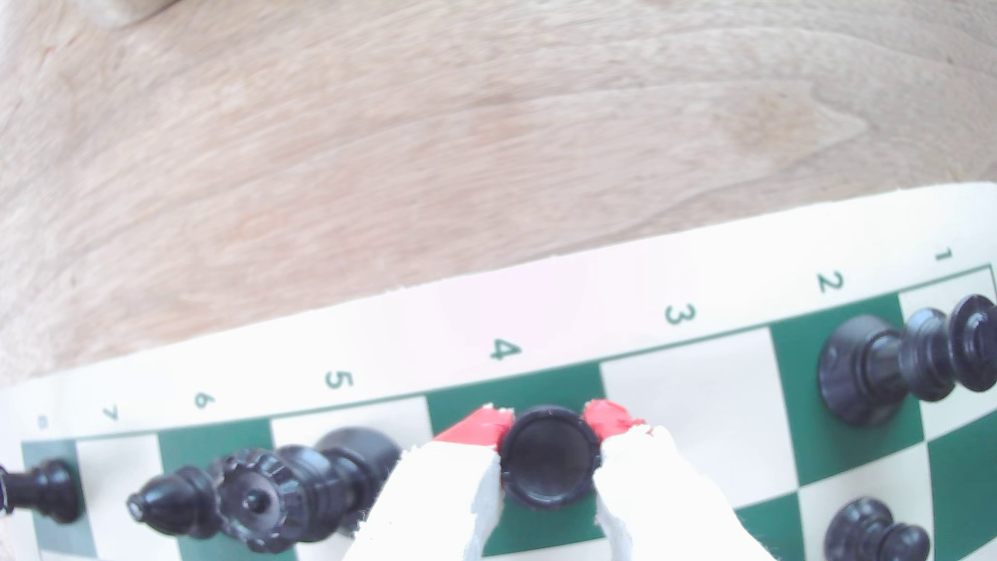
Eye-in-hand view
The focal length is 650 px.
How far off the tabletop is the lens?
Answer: 5.2in
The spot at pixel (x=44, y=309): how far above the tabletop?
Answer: 0.0in
